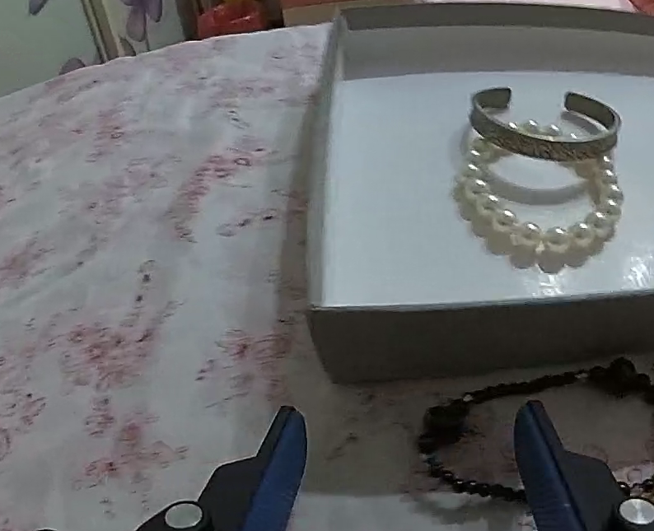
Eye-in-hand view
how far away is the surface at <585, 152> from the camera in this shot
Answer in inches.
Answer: 6.9 in
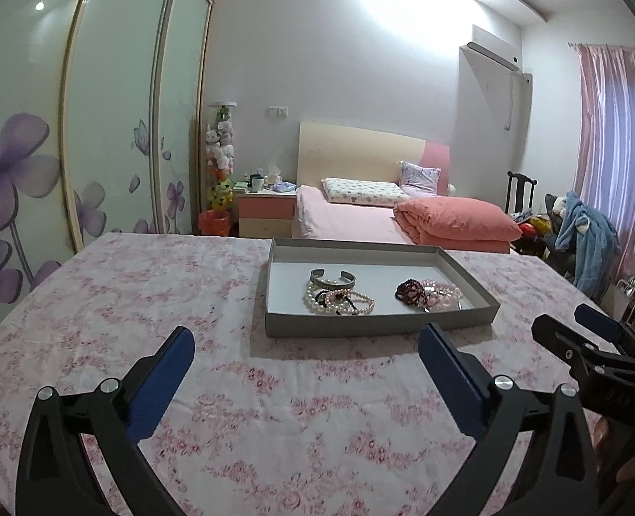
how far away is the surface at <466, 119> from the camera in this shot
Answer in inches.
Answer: 87.5 in
